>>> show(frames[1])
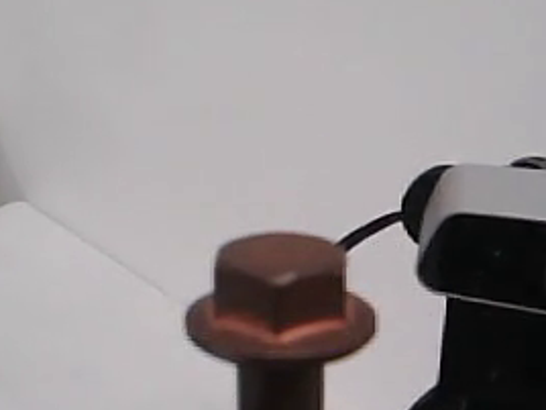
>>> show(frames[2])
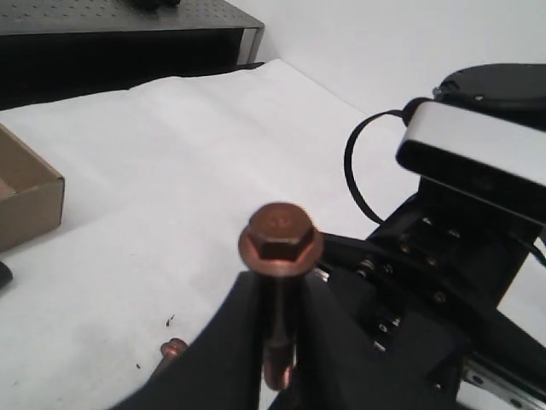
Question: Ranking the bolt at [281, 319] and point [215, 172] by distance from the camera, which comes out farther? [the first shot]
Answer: That's point [215, 172].

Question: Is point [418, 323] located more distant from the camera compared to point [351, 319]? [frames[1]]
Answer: Yes.

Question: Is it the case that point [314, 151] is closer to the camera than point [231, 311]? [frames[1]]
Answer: No.

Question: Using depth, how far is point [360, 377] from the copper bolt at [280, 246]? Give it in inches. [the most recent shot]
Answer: It comes to 1.2 inches.

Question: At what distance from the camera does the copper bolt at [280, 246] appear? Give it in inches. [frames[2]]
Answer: The camera is 3.5 inches from the copper bolt at [280, 246].

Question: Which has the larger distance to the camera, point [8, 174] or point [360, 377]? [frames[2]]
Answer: Point [8, 174] is the more distant one.

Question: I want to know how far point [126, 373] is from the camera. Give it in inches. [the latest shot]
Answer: 10.8 inches or so.

